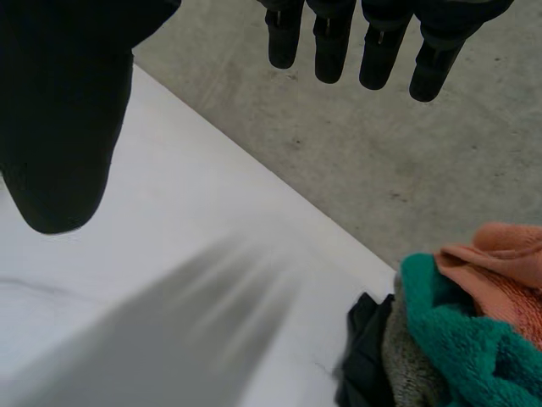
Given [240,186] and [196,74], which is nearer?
[240,186]

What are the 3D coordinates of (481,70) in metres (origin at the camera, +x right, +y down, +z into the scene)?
(0.336, -0.205, 0.521)

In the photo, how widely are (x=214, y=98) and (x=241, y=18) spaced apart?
157mm

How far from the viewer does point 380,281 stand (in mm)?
518

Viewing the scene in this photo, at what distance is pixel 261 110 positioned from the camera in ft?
2.121

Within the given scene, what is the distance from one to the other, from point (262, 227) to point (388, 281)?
0.258 m

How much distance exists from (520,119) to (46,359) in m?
0.648

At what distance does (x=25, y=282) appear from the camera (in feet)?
0.588

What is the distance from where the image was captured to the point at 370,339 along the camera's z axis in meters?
0.260

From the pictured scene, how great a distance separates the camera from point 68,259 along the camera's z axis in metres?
0.207

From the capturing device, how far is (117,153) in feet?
1.136

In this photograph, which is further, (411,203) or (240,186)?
(411,203)

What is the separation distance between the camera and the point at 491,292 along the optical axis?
0.196m

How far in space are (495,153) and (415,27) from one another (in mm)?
243

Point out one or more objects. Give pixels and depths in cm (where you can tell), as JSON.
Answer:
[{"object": "teal towel", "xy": [449, 322], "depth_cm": 18.7}, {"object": "black cloth", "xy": [364, 357], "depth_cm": 24.6}, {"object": "grey cloth", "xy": [411, 357], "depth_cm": 21.5}, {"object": "orange towel", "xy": [500, 264]}]

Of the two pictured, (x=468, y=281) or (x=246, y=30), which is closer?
(x=468, y=281)

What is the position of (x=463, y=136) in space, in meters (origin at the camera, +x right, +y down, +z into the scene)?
(0.322, -0.107, 0.545)

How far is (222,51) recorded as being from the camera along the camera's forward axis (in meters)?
0.650
